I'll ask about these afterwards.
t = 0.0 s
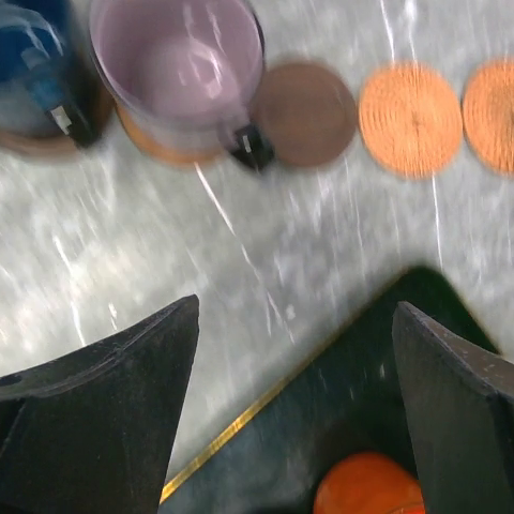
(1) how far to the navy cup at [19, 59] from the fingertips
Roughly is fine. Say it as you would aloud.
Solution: two hundred fifty-nine millimetres
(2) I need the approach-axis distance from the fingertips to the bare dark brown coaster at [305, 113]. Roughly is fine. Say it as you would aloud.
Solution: two hundred sixteen millimetres
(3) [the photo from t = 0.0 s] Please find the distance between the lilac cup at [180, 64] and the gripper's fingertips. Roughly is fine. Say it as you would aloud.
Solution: two hundred seventeen millimetres
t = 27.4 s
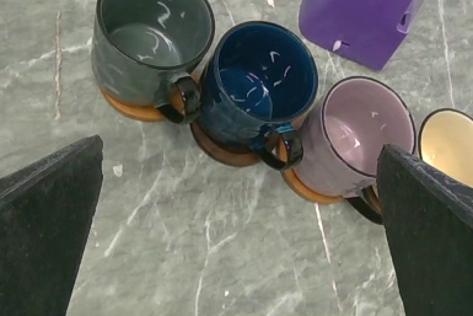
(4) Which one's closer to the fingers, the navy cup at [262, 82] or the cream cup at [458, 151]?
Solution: the navy cup
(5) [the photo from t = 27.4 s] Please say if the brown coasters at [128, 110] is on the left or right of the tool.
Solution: left
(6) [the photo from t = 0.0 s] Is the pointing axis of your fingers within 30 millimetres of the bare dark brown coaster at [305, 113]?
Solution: no
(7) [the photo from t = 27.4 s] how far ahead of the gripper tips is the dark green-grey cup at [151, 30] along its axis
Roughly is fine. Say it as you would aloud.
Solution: two hundred forty millimetres
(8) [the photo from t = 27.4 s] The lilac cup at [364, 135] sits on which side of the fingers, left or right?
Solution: right
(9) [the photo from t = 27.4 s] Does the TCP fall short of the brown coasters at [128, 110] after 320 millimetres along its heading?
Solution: no
